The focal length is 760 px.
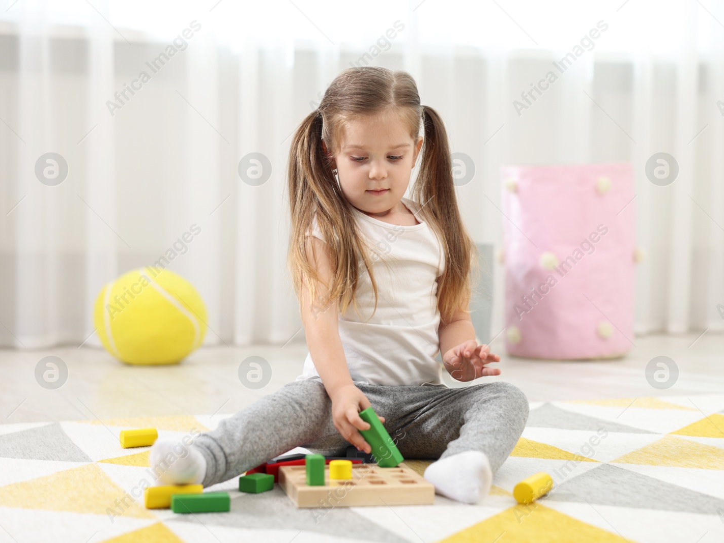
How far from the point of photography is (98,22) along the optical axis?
1.80m

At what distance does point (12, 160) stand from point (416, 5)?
3.54 feet

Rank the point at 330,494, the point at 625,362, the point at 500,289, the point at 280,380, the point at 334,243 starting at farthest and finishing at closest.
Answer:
1. the point at 500,289
2. the point at 625,362
3. the point at 280,380
4. the point at 334,243
5. the point at 330,494

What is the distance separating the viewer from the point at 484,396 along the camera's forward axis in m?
0.83

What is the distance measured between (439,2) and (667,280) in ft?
3.49

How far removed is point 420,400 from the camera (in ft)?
2.89

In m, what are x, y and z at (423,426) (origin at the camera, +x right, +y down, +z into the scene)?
(0.07, 0.18, 0.86)

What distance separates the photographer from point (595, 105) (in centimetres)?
220

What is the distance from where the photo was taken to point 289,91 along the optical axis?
6.34ft

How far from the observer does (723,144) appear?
229 cm

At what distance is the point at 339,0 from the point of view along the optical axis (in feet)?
6.39

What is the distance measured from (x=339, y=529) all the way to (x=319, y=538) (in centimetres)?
3

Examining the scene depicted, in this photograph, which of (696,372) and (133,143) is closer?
(696,372)

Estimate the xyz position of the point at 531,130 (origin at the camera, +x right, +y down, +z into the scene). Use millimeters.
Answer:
(480, -400, 2159)

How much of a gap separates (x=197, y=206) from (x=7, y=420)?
0.89 metres

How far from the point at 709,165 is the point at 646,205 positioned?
0.28 meters

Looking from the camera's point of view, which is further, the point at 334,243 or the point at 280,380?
the point at 280,380

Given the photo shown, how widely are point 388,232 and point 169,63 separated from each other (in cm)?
118

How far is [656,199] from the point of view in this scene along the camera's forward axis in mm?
2295

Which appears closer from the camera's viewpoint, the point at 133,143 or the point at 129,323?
the point at 129,323

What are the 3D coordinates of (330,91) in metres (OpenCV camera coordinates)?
(-0.04, -0.22, 0.91)

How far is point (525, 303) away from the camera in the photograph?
1779 millimetres

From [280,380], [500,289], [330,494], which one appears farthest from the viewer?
[500,289]
